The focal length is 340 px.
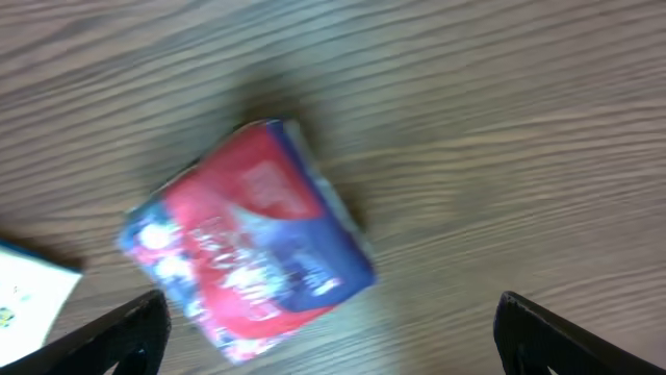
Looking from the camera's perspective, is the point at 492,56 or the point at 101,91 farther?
the point at 492,56

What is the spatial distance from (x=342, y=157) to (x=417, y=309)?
0.526 feet

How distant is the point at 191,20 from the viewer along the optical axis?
8.55 inches

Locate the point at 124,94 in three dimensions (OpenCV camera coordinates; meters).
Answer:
(-0.139, -0.062, 0.226)

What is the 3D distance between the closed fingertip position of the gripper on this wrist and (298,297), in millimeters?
126

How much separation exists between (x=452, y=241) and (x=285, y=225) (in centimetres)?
16.1

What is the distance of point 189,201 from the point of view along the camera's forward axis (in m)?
0.195

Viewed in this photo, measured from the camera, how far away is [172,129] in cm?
23.6

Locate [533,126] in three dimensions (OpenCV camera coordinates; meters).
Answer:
(0.162, -0.047, 0.267)

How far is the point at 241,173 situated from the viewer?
191mm

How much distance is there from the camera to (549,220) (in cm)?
29.5

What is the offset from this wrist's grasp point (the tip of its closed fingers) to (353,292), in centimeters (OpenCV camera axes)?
(1.5, 3.4, 12.5)

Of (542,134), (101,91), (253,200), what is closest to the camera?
(253,200)

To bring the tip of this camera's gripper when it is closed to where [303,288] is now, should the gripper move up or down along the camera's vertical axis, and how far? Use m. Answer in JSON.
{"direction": "down", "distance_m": 0.029}

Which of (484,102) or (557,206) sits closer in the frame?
(484,102)

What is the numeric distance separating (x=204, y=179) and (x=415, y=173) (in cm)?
15.8

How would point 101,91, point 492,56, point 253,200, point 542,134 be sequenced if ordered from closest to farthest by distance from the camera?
point 253,200 → point 101,91 → point 492,56 → point 542,134

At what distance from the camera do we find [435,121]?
0.256 m

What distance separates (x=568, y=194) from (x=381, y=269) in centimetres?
17.5

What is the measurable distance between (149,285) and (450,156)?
26.2 cm

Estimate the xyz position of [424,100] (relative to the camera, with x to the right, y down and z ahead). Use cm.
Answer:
(7.0, -6.4, 25.1)

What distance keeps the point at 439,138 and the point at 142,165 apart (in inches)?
8.73

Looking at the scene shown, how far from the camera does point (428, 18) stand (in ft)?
0.766

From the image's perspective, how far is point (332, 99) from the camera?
24.3 centimetres

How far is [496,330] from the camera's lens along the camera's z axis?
0.309ft

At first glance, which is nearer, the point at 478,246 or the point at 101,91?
the point at 101,91

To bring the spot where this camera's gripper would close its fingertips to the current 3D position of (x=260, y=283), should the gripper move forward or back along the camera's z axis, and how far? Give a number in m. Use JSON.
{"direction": "forward", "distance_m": 0.114}
